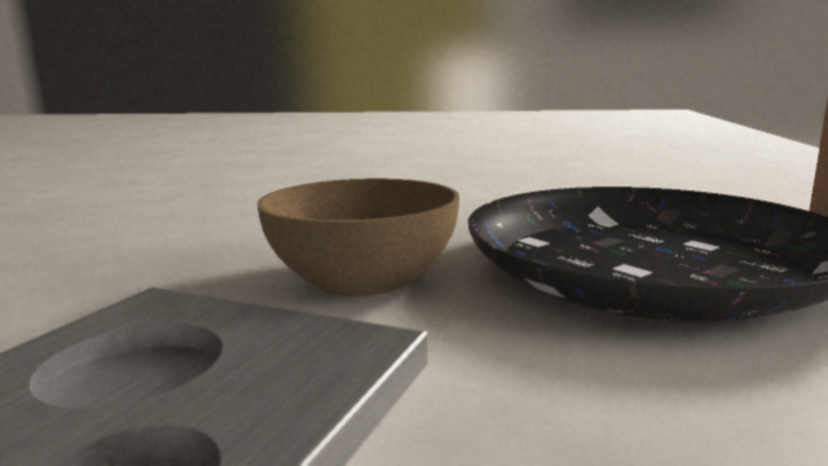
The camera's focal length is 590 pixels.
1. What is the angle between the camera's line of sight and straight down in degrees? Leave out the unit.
74
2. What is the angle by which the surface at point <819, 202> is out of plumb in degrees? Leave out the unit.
0
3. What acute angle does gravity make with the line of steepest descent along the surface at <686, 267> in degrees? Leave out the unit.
90
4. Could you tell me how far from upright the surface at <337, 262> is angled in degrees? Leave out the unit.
25
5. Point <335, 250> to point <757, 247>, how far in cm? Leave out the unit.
19.9
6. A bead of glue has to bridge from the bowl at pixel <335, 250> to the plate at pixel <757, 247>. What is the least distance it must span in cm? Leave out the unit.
0.7
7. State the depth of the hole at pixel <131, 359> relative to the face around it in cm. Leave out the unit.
0.8
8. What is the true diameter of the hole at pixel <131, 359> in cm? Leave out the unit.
4.9
